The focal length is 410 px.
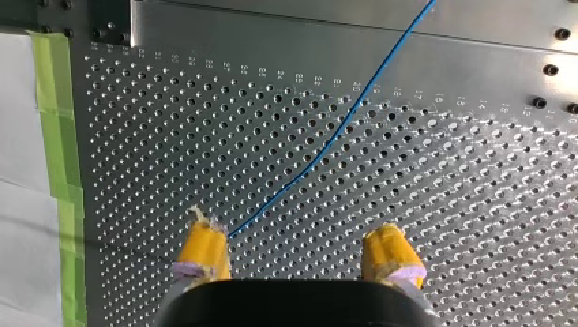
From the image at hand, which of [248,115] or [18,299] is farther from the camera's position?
[18,299]

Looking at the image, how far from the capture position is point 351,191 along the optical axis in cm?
45.5

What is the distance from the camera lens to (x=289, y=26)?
408 millimetres

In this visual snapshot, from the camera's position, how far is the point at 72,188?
1.795 feet

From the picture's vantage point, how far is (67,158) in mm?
531

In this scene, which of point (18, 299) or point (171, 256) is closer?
point (171, 256)

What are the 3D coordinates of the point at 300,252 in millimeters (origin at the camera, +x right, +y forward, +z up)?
(12, 498, -94)

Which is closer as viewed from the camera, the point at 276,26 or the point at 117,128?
the point at 276,26

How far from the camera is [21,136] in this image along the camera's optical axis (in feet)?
1.764

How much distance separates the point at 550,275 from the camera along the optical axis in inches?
17.09

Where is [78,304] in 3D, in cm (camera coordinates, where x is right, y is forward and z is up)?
(-32.2, 62.5, -19.6)

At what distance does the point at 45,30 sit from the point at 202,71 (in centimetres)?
19.5

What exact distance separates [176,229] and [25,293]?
0.330 m

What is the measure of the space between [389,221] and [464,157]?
0.104 metres

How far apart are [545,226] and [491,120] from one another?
126mm

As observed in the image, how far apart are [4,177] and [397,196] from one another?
0.528 metres

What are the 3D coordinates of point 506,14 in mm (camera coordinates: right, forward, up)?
(189, 360, 141)

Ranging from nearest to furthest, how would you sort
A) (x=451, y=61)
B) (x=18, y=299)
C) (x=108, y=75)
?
(x=451, y=61) → (x=108, y=75) → (x=18, y=299)

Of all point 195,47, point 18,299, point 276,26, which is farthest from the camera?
point 18,299

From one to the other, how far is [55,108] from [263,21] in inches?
11.37

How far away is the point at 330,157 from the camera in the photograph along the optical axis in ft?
1.462

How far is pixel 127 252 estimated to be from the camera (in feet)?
1.850

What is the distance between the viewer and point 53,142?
1.728 feet
